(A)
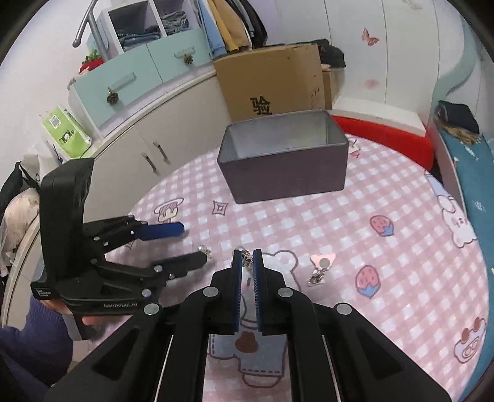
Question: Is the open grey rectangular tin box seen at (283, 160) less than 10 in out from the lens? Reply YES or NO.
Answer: YES.

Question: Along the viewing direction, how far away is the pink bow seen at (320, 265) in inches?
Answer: About 6.5 in.

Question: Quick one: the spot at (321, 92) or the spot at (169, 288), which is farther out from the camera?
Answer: The spot at (321, 92).

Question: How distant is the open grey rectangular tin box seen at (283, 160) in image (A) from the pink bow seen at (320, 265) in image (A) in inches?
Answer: About 4.3 in.

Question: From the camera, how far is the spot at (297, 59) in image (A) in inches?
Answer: About 21.9 in.

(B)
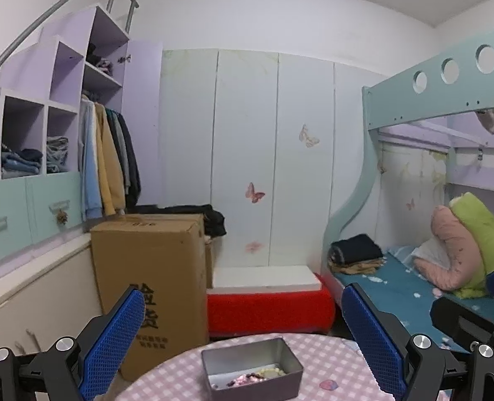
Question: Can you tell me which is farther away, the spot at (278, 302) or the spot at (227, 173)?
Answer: The spot at (227, 173).

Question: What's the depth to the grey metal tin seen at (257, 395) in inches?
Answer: About 11.8 in.

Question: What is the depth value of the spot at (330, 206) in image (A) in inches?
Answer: About 8.2 in.

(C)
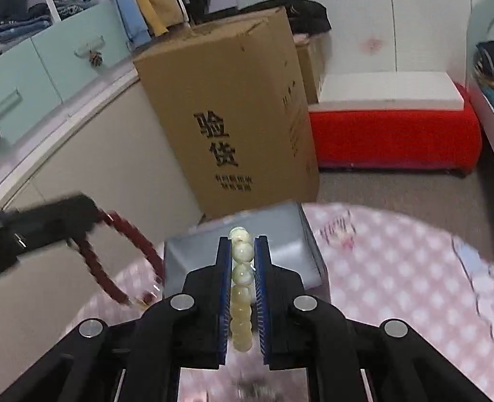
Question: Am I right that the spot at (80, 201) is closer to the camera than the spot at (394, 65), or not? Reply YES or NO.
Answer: YES.

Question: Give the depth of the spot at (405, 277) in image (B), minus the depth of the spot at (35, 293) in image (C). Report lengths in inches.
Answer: 29.5 in.

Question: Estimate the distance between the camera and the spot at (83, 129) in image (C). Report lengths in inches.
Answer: About 29.1 in.

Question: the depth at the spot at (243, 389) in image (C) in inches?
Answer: About 9.2 in.

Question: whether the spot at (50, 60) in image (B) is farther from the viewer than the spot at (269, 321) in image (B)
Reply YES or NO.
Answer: NO.

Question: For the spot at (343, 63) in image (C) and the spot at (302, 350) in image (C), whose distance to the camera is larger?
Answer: The spot at (343, 63) in image (C).

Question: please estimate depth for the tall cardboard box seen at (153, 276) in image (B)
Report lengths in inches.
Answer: About 36.8 in.

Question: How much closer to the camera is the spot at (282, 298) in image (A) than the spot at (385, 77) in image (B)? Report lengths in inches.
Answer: 60.6 in.

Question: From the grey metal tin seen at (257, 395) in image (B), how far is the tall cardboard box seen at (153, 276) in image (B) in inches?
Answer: About 29.3 in.

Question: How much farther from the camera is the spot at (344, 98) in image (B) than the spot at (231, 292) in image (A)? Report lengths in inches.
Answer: 60.5 in.

